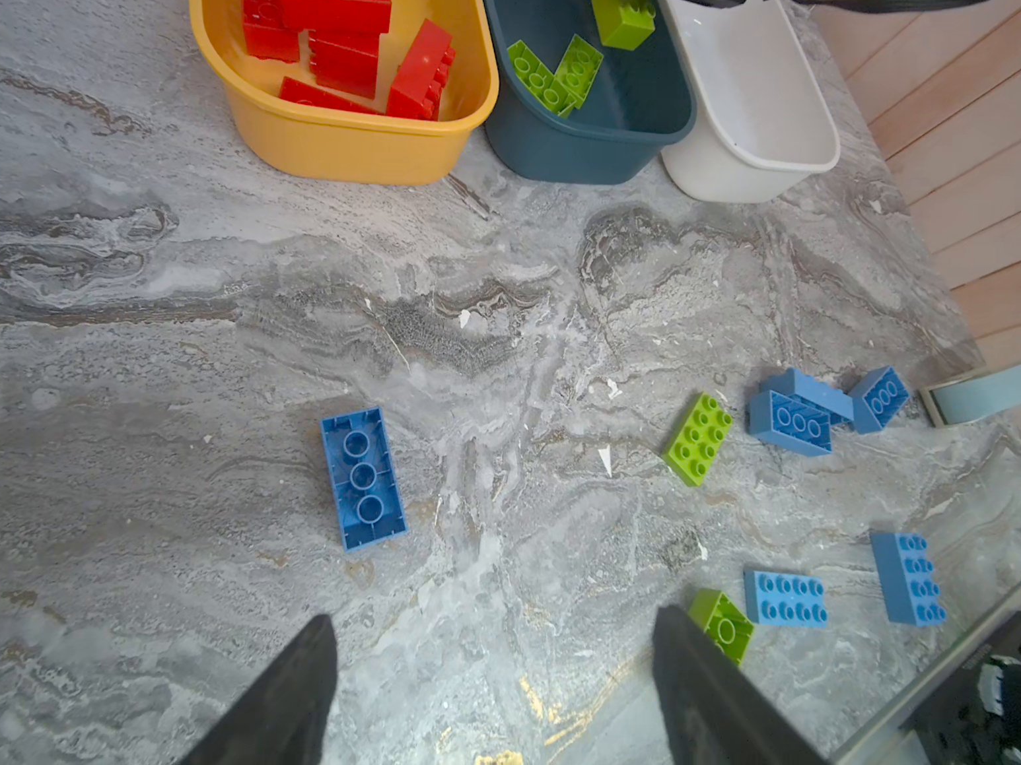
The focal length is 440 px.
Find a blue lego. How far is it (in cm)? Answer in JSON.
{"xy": [356, 444], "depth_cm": 23.5}
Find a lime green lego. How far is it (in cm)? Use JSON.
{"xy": [625, 12], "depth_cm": 29.9}
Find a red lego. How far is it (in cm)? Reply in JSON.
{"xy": [418, 86], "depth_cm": 26.2}
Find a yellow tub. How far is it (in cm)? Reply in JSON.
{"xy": [317, 142], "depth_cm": 24.5}
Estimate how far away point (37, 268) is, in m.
0.22
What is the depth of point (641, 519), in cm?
30.1
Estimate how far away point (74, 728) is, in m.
0.18
